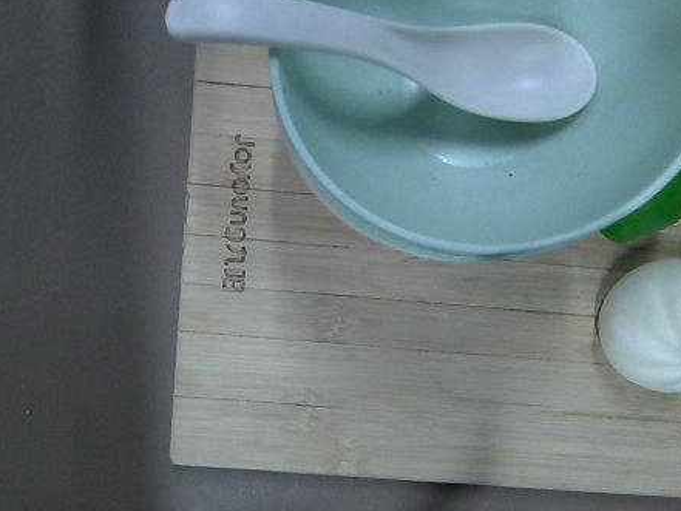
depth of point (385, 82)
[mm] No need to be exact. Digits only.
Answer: 272
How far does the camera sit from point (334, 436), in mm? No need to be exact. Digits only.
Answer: 332
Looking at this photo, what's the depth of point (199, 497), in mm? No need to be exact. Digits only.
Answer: 340
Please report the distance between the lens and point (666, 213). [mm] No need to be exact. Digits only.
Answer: 297
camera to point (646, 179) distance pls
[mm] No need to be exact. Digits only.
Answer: 216
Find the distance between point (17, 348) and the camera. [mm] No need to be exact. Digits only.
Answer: 327
